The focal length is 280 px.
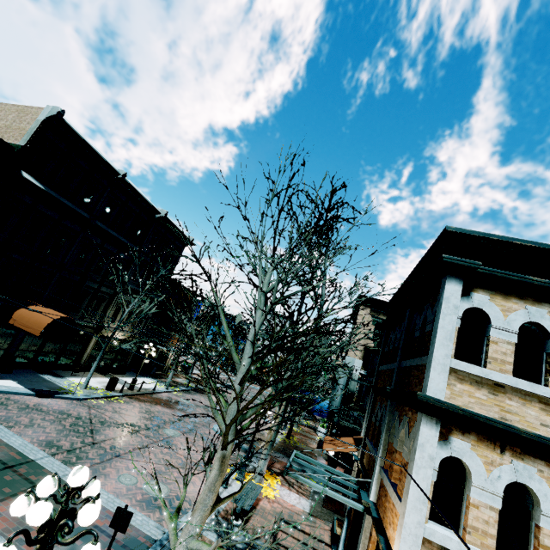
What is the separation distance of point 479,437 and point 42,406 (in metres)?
18.1

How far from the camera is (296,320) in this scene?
16938mm

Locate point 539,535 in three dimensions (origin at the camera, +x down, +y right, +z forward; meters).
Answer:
(4.11, 4.16, 4.33)

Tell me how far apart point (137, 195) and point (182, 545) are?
22.1 metres

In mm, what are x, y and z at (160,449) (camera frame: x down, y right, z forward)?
(8744, -5736, 13750)

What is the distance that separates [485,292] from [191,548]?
719cm

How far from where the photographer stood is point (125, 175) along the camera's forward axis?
1983 cm

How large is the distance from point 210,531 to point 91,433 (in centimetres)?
760

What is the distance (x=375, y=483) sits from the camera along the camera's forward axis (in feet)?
23.7

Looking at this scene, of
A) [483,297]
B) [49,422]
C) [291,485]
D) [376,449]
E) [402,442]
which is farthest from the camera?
[291,485]

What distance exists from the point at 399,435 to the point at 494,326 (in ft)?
11.0

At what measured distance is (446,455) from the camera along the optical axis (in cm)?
486

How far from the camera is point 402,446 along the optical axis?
21.3ft

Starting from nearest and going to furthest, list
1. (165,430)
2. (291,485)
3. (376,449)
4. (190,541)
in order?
(190,541)
(376,449)
(291,485)
(165,430)

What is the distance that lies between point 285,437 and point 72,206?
23.5m

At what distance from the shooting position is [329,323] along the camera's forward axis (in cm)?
503

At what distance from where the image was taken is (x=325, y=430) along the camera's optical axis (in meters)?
28.3

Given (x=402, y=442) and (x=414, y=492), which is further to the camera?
(x=402, y=442)

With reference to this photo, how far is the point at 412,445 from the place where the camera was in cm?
509

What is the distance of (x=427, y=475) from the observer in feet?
15.5

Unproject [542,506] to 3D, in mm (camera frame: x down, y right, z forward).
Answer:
(3717, 4297, 4414)

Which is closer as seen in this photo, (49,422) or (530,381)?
(530,381)

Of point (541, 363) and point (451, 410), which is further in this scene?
point (541, 363)
